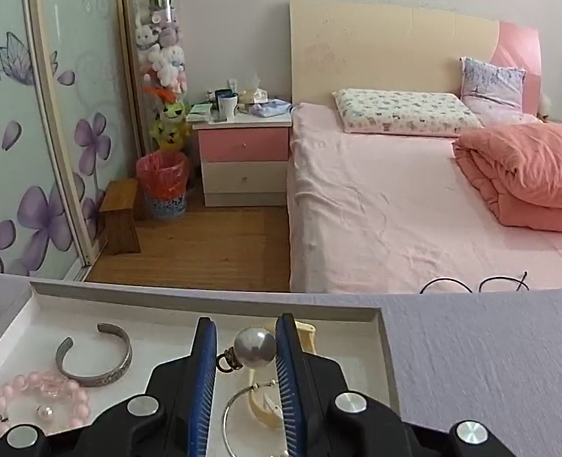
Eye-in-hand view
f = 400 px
Can you tell how far the spot at pixel <312, 430> is from the camera?
about 7.0cm

please estimate depth for the spot at pixel <539, 127>
about 114.6cm

The spot at pixel <497, 390> to the spot at pixel <539, 127>, how far?
about 123.3cm

which one closer to camera, the spot at pixel <490, 11> or the spot at pixel <179, 437>?
the spot at pixel <179, 437>

Tell me which of the spot at pixel <225, 122> and the spot at pixel <497, 390> is more distant from the lens.
the spot at pixel <225, 122>

Estimate how far from the lens the spot at pixel <330, 204> is.
about 116.6cm

